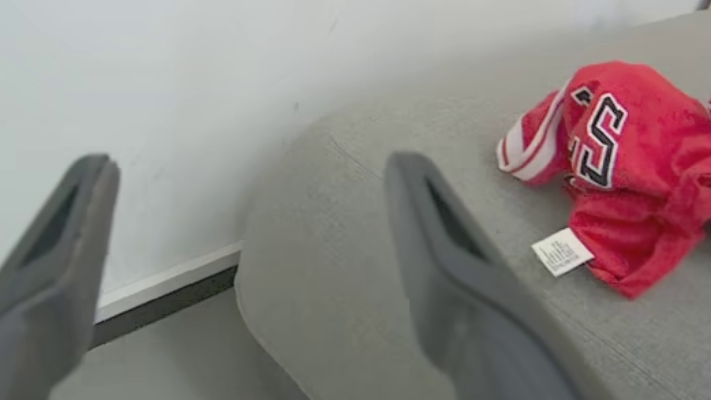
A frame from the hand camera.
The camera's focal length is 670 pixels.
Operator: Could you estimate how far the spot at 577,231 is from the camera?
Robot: 0.496 metres
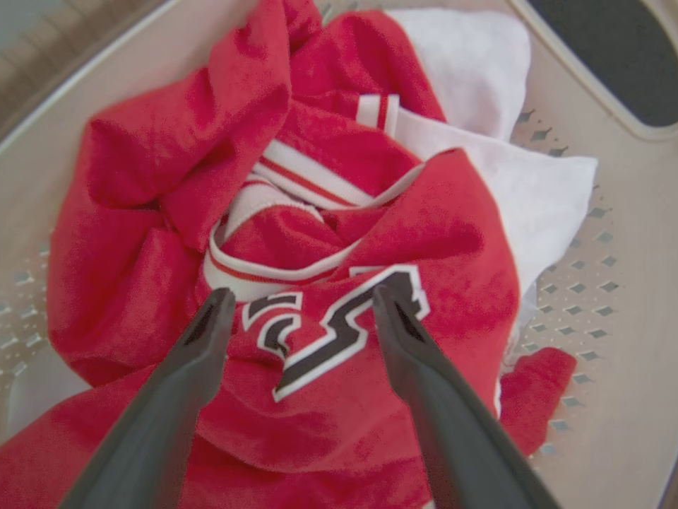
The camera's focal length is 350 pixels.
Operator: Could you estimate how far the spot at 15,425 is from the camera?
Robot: 0.114 metres
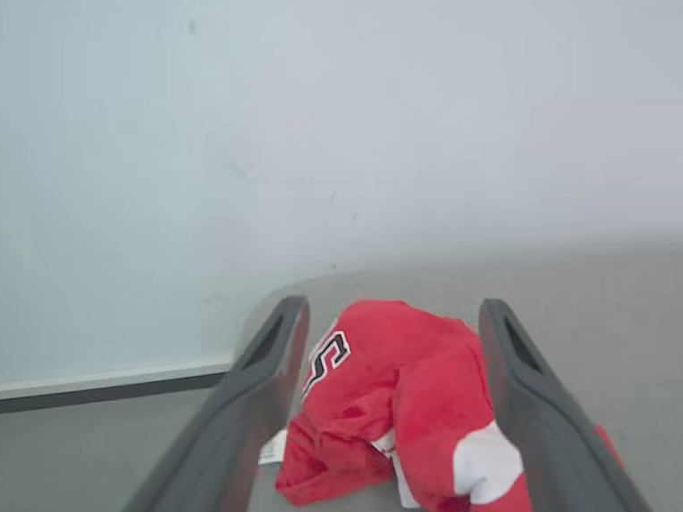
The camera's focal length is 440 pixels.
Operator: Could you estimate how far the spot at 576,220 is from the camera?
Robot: 0.687 metres
